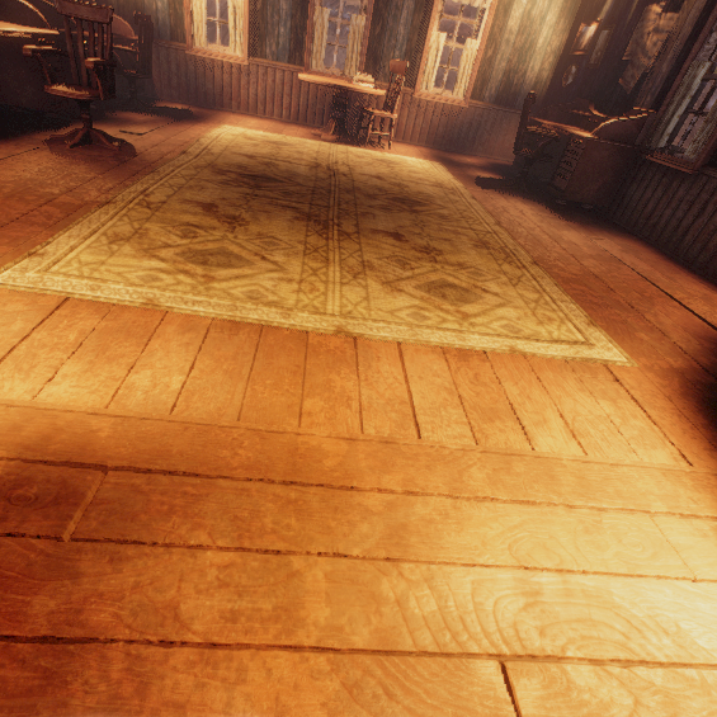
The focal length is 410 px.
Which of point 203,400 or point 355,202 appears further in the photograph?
point 355,202

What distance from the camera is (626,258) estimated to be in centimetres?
425

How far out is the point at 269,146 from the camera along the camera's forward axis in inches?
217

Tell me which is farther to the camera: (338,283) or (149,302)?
(338,283)

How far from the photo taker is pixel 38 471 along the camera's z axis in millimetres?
1217

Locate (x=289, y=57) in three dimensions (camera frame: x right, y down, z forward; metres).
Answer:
(-1.22, -5.25, 7.29)

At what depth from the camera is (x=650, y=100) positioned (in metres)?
5.34

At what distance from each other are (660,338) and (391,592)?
2.73 metres

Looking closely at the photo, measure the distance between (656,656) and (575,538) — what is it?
1.15 feet

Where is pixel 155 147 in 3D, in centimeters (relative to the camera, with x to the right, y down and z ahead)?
(-233, -239, 464)

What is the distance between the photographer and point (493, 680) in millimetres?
1004

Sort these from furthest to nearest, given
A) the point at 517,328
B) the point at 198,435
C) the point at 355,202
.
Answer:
the point at 355,202, the point at 517,328, the point at 198,435

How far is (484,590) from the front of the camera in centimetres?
119

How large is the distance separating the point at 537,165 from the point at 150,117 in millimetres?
5978

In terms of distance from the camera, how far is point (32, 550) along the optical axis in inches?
40.7

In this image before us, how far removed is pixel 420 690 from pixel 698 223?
17.3 ft

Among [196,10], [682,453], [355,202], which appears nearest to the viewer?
[682,453]

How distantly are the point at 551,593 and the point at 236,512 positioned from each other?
3.25 feet

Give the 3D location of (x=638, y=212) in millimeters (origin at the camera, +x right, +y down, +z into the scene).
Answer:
(3416, -1770, 5202)

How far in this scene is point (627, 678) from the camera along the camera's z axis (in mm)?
1073

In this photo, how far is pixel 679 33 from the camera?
5.06 metres

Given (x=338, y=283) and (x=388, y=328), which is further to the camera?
(x=338, y=283)

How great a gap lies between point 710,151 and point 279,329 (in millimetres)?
4989
